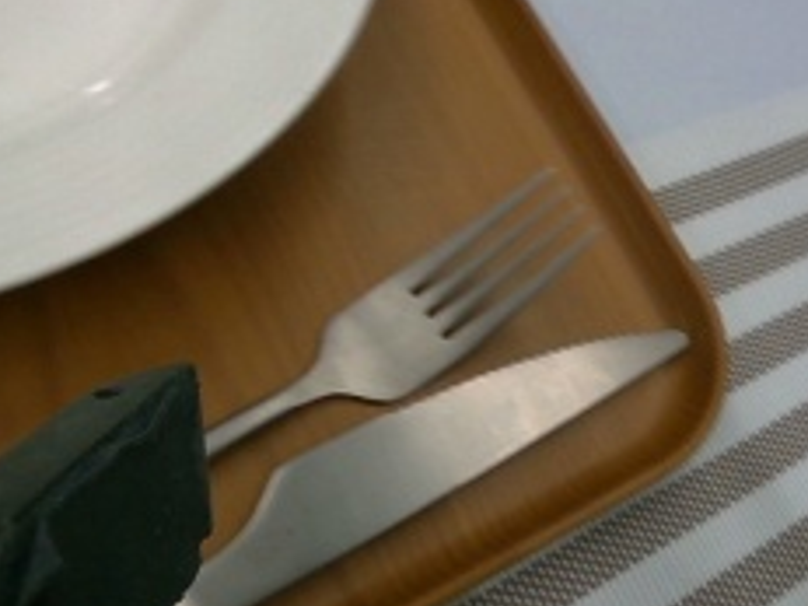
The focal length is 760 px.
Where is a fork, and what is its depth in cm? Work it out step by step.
Location: (428, 317)
Opposite edges: (368, 295), (429, 380)
Span in pixels = √((429 - 368)² + (380 - 295)²) = 105 px
True span ≈ 2.3 cm
Distance from the camera = focal length × true span / span in pixels = 760 × 2.3 / 105 = 16.6 cm
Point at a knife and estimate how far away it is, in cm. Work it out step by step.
Location: (407, 457)
Opposite edges: (378, 420), (426, 505)
Span in pixels = √((426 - 378)² + (505 - 420)²) = 98 px
True span ≈ 2.0 cm
Distance from the camera = focal length × true span / span in pixels = 760 × 2.0 / 98 = 15.5 cm
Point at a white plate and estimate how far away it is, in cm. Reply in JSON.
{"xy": [26, 75], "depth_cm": 16.7}
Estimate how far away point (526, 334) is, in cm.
17.5
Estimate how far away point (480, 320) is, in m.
0.171
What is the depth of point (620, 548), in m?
0.166
